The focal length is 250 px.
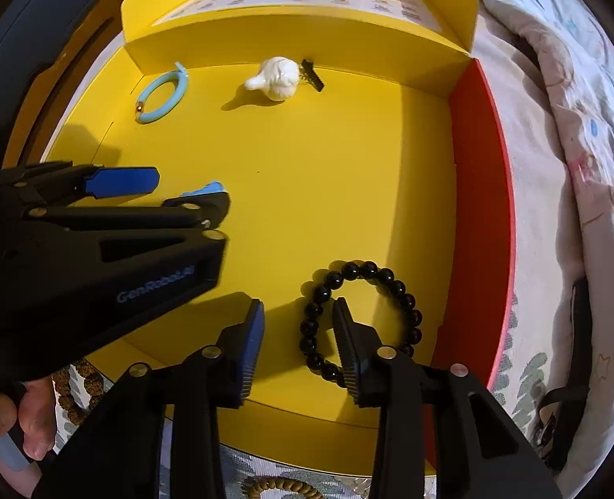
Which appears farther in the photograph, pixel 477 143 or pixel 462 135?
pixel 462 135

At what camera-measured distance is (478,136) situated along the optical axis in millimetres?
114

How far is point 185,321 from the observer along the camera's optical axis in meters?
0.131

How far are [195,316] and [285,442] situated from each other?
0.085 metres

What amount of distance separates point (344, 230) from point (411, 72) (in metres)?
0.143

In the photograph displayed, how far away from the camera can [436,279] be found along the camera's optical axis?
0.429ft

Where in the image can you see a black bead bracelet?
(383, 276)

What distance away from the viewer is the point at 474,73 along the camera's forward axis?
0.111 m

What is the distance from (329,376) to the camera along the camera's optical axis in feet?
0.379

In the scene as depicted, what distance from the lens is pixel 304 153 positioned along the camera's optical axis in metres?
0.148

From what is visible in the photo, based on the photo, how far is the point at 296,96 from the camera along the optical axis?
15.9 centimetres

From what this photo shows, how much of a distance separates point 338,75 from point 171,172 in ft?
0.485

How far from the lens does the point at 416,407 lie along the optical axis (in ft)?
0.160

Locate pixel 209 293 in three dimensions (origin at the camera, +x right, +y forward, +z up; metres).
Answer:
(-0.056, 0.133, -0.025)

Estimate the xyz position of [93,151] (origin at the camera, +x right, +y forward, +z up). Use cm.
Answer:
(-20.9, 16.4, 9.6)

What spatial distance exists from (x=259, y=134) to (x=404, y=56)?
5.00 inches

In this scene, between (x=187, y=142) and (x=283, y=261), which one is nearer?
(x=283, y=261)

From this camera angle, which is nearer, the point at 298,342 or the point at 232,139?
the point at 298,342

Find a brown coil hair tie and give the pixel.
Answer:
(286, 493)
